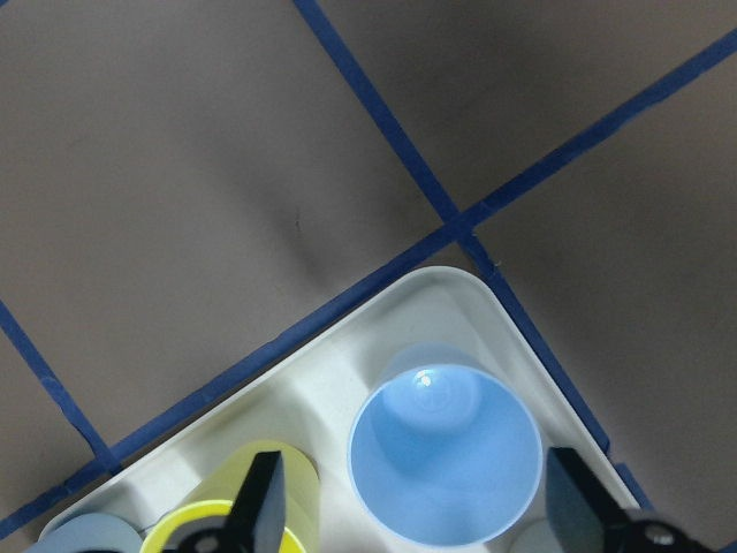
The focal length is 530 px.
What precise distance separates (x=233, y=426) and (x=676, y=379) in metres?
0.245

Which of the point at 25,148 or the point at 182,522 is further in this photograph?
the point at 25,148

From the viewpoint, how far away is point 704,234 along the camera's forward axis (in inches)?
11.03

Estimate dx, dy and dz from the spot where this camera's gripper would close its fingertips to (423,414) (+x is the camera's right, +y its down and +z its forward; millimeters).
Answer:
(16, 17, 132)

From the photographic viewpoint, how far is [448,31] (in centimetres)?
27.4

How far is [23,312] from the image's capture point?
30.0 cm

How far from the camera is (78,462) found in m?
0.308

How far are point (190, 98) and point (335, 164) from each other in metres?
0.084

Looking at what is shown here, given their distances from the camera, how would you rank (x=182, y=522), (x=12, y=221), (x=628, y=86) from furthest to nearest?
(x=12, y=221)
(x=628, y=86)
(x=182, y=522)

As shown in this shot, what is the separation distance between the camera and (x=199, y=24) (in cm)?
27.9

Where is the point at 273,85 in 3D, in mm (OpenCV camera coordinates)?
(-52, -101, 281)

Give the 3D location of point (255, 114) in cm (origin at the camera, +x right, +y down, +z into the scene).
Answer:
(-6.2, -8.7, 28.3)

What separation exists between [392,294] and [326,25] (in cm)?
14.4

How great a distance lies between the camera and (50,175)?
0.291m

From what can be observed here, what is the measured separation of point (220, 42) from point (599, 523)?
0.897 ft

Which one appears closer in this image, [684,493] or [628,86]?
[628,86]

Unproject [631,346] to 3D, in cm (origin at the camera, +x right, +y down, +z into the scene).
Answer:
(14.0, 3.6, 28.8)

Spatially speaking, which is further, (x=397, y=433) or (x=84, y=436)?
(x=84, y=436)

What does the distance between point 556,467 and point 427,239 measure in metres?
0.161

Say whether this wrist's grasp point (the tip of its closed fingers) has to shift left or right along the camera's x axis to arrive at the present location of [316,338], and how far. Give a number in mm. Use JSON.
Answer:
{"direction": "left", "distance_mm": 42}

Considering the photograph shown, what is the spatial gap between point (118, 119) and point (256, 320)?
13.1 cm

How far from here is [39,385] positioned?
0.998ft

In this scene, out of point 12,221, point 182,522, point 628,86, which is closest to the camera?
point 182,522

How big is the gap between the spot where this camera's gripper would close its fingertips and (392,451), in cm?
11.1

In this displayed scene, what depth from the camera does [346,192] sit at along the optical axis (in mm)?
285

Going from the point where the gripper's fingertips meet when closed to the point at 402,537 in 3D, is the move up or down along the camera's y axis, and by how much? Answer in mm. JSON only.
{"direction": "down", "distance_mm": 48}

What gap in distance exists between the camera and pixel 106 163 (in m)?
0.289
